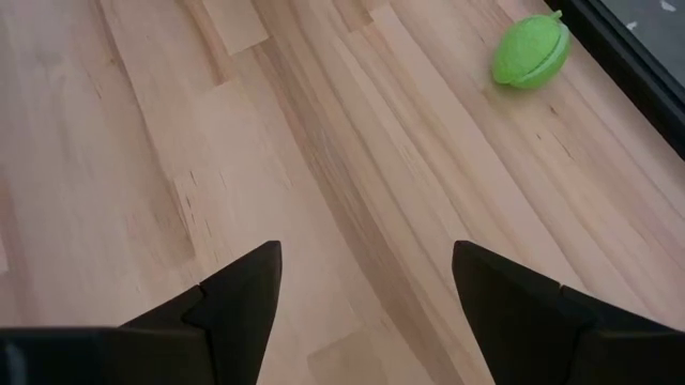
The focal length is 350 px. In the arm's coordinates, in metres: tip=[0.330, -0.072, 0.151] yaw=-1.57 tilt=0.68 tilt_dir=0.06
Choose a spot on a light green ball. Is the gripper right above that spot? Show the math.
Light green ball: pixel (531, 54)
Going straight down, the gripper lands at: (364, 287)
Error right in the image ≈ 0.134 m
Error up in the image ≈ 0.176 m
Image right, in the arm's axes = (cos(yaw), sin(yaw)) = (cos(-1.57), sin(-1.57)) = (0.001, -1.000)
Image up, in the arm's axes = (-sin(yaw), cos(yaw)) = (1.000, 0.001)
Move = error right × image right + error up × image up = 0.134 × (0.001, -1.000) + 0.176 × (1.000, 0.001) = (0.176, -0.134) m
Goal = tip + move = (0.330, -0.072) + (0.176, -0.134) = (0.506, -0.206) m
Distance to move = √(0.176² + (-0.134)²) = 0.221 m
Lined up (within 0.02 m)? 0.221 ≥ 0.02, so no
